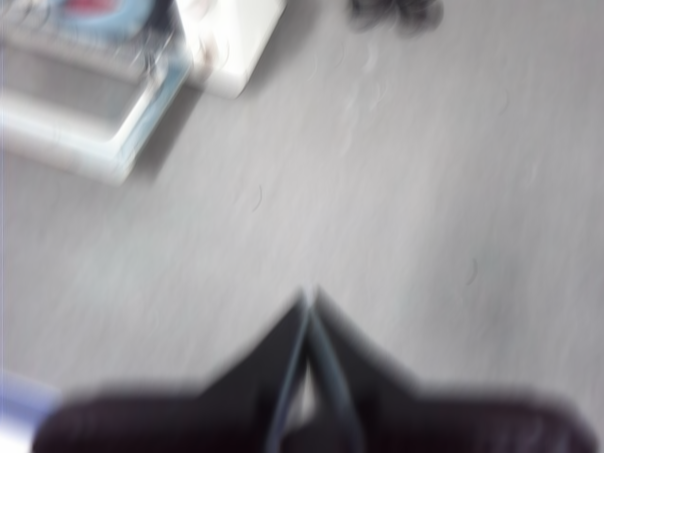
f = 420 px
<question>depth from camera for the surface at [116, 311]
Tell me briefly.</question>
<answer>Approximately 42.1 centimeters.</answer>
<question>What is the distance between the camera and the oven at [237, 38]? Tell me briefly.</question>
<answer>Estimated at 44.2 centimeters.</answer>
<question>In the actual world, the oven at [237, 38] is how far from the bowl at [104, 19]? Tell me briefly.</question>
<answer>Straight line: 13.7 centimeters.</answer>
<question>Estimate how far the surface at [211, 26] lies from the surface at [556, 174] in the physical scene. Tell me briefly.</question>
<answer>43.1 centimeters or so.</answer>
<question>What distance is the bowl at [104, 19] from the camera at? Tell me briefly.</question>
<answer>Depth: 43.8 centimeters.</answer>
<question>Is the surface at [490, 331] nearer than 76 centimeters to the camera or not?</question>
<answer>yes</answer>
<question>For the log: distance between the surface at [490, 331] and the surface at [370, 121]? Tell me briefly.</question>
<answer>Roughly 27.9 centimeters.</answer>
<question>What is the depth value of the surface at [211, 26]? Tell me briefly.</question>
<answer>Its depth is about 43.1 centimeters.</answer>
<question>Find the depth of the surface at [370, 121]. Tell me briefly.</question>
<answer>It's about 53.4 centimeters away.</answer>
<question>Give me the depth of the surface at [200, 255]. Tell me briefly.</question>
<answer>Somewhere near 45.0 centimeters.</answer>
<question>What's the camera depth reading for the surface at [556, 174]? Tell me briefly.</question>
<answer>About 51.8 centimeters.</answer>
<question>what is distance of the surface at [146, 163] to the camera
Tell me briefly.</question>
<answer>The surface at [146, 163] sits about 49.2 centimeters away.</answer>
